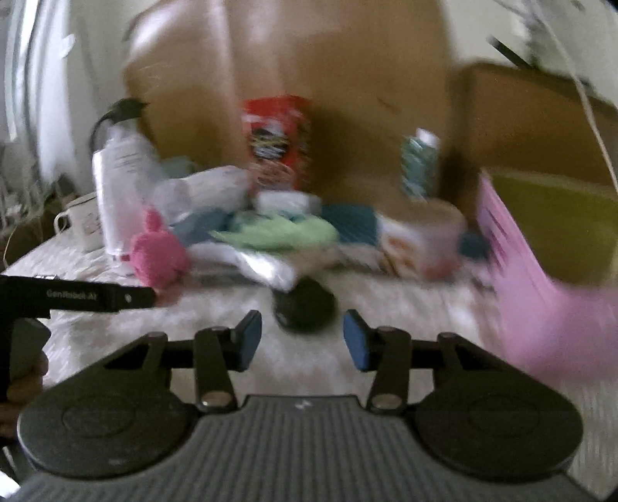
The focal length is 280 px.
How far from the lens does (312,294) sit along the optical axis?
21.4 cm

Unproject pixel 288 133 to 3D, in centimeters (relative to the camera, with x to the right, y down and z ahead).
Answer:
(-1.9, -16.6, 39.7)

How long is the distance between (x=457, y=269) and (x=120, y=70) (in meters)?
0.873

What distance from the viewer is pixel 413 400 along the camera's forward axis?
0.122m

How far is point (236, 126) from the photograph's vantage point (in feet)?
1.770

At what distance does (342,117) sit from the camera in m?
0.453

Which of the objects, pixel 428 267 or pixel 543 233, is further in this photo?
pixel 543 233

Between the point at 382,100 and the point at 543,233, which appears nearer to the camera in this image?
the point at 543,233

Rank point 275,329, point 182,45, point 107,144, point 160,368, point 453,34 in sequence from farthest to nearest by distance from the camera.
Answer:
point 182,45 > point 453,34 > point 107,144 > point 275,329 > point 160,368

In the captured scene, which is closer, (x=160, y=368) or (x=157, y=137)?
(x=160, y=368)

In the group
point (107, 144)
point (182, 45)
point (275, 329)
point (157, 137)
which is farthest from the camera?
point (157, 137)

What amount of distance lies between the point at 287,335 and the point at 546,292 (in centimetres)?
16.7

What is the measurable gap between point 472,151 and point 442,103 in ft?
0.293

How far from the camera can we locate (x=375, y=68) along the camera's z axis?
389mm

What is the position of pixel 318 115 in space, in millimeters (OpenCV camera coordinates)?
(30, -231, 467)

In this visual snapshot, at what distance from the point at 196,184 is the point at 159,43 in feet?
1.420

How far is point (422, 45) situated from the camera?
0.338 metres

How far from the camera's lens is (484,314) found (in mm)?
172

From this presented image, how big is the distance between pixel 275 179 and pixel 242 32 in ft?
1.053

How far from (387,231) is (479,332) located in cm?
11.8

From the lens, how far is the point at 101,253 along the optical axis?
35.7 centimetres

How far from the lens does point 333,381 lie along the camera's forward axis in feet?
0.512

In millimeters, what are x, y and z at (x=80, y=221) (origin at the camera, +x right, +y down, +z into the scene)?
(-352, -40, 355)
